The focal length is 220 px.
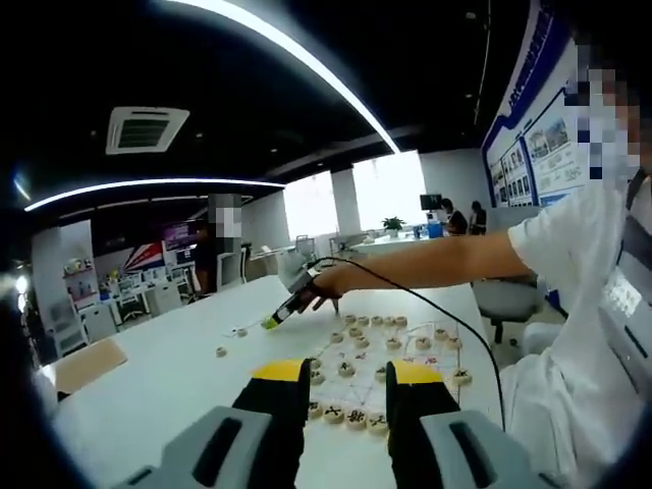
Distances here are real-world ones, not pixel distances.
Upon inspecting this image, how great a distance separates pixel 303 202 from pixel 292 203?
13.66 inches

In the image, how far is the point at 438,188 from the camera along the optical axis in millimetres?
4183

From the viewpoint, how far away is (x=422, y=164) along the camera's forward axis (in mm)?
4242

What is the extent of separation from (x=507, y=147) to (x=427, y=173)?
88.55 inches

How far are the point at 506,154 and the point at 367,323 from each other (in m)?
3.443

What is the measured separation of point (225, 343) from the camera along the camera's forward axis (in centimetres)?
44.7

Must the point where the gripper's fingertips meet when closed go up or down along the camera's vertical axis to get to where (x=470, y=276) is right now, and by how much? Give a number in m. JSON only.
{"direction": "up", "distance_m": 0.026}

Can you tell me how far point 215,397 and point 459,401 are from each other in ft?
1.151

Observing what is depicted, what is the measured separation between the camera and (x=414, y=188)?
14.404ft

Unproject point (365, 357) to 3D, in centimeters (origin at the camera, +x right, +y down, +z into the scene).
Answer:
(4.2, 16.0, 34.4)

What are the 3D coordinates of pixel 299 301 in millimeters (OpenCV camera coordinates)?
(-97, 87, 486)

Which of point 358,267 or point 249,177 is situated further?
point 249,177

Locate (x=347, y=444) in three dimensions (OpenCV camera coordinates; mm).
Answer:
(7, 192, 169)

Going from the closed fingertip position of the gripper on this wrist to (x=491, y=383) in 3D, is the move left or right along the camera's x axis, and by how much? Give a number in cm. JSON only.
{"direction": "right", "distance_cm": 20.1}

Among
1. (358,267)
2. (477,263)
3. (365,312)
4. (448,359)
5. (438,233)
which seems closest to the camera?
(448,359)

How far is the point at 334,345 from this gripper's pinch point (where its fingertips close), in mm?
296

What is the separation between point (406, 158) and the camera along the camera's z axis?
4.348 meters

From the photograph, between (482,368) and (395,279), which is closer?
(482,368)

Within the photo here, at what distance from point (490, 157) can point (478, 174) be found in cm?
68.5

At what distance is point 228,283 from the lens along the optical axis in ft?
6.039

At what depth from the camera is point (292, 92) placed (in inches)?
82.66

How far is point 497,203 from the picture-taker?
321.5cm

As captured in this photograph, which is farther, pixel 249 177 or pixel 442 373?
pixel 249 177

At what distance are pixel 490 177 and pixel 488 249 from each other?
177.55 inches

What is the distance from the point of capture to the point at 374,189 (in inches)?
187.86

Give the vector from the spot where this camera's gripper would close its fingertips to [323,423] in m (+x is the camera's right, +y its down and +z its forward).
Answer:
(-0.018, 0.141, 0.083)

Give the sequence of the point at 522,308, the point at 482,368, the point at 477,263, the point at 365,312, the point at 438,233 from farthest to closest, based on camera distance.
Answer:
the point at 438,233 → the point at 522,308 → the point at 365,312 → the point at 477,263 → the point at 482,368
